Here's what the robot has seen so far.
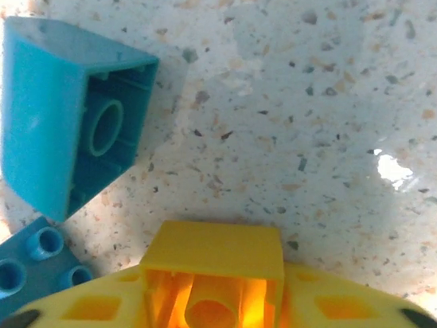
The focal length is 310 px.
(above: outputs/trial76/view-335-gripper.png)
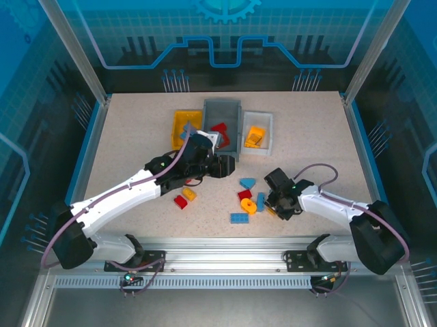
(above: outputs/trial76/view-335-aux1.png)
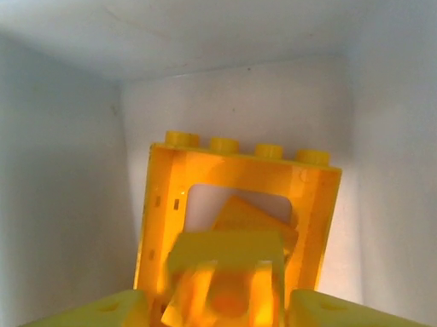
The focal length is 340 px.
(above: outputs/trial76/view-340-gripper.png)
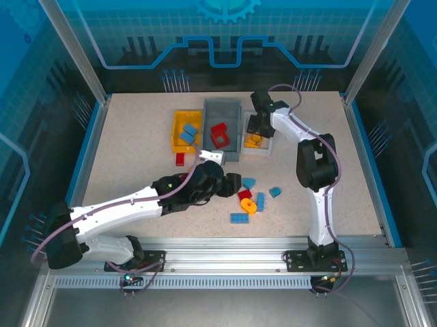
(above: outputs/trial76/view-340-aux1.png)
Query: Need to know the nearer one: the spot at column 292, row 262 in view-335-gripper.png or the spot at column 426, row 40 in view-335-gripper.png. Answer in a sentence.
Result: Of the spot at column 292, row 262 in view-335-gripper.png and the spot at column 426, row 40 in view-335-gripper.png, the lower depth value goes to the spot at column 426, row 40 in view-335-gripper.png.
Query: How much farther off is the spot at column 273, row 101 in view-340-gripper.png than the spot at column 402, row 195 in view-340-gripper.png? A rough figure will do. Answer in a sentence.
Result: Relative to the spot at column 402, row 195 in view-340-gripper.png, the spot at column 273, row 101 in view-340-gripper.png is further back by 0.04 m.
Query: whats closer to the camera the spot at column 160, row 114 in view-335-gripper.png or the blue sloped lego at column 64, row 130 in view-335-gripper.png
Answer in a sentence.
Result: Of the two, the spot at column 160, row 114 in view-335-gripper.png and the blue sloped lego at column 64, row 130 in view-335-gripper.png, the one nearest the camera is the blue sloped lego at column 64, row 130 in view-335-gripper.png.
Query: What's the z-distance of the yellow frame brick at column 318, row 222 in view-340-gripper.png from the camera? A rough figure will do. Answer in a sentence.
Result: The yellow frame brick at column 318, row 222 in view-340-gripper.png appears at a camera distance of 0.12 m.
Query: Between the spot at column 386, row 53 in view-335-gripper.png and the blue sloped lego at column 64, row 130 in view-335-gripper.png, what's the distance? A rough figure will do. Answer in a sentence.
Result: The direct distance between the spot at column 386, row 53 in view-335-gripper.png and the blue sloped lego at column 64, row 130 in view-335-gripper.png works out to 0.07 m.
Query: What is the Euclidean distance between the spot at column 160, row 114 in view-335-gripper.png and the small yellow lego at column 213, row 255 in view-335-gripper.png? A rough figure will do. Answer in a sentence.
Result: The 3D distance between the spot at column 160, row 114 in view-335-gripper.png and the small yellow lego at column 213, row 255 in view-335-gripper.png comes to 0.04 m.
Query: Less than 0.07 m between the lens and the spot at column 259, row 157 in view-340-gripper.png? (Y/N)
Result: N
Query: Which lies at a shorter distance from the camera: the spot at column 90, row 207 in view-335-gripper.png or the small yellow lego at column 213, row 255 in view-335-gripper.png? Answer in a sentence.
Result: The spot at column 90, row 207 in view-335-gripper.png and the small yellow lego at column 213, row 255 in view-335-gripper.png differ in depth, and the closer of them is the small yellow lego at column 213, row 255 in view-335-gripper.png.
